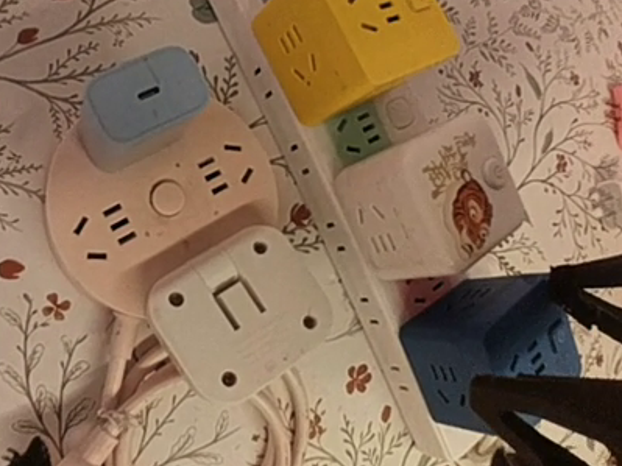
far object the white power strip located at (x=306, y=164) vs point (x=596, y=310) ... The white power strip located at (x=306, y=164)
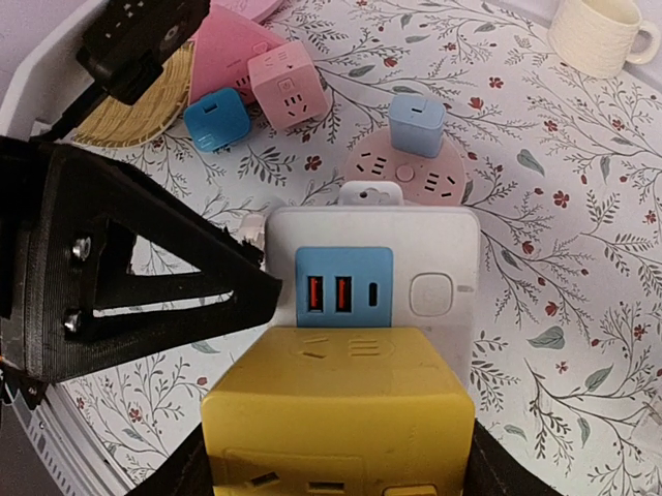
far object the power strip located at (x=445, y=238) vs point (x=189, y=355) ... Point (x=189, y=355)
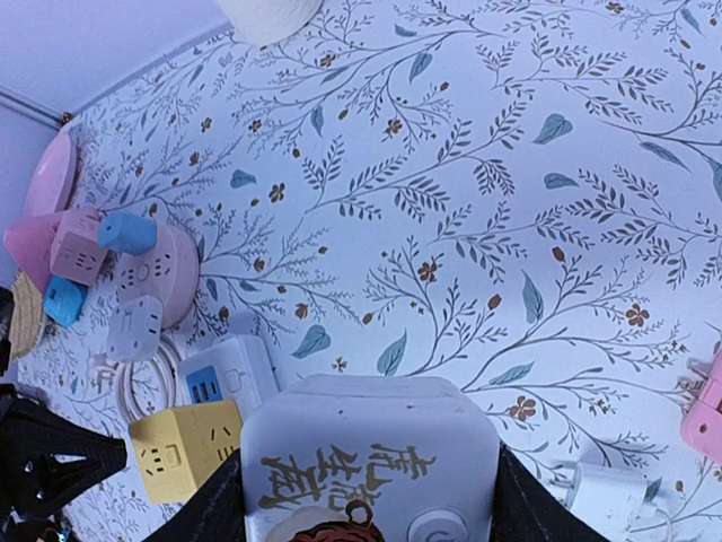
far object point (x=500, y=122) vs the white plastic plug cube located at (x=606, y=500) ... Point (x=500, y=122)
